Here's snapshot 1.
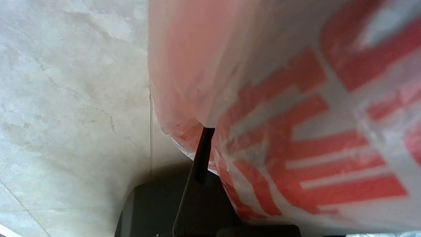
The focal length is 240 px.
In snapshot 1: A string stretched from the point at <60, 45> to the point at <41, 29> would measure 2.5 cm.
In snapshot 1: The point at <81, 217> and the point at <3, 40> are 52.7 cm apart.
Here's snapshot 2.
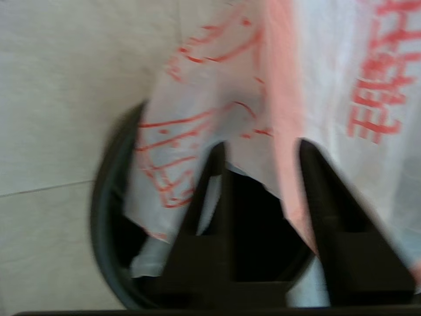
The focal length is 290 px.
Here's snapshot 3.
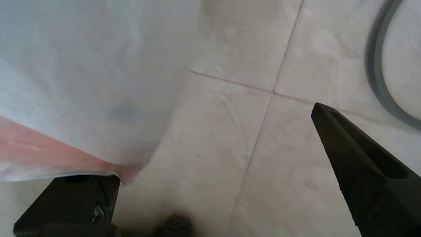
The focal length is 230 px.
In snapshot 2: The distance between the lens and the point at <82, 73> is 44.0 cm.
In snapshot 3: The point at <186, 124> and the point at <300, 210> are 26.0 cm apart.
